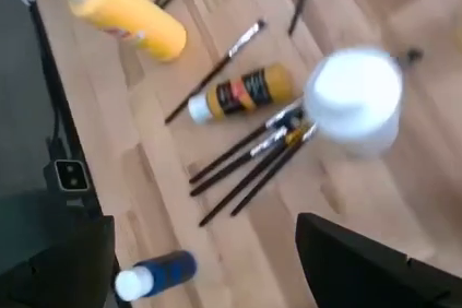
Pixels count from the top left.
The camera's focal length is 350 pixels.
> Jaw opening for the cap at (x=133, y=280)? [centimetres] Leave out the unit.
3.3
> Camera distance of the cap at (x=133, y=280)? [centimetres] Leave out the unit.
30.9
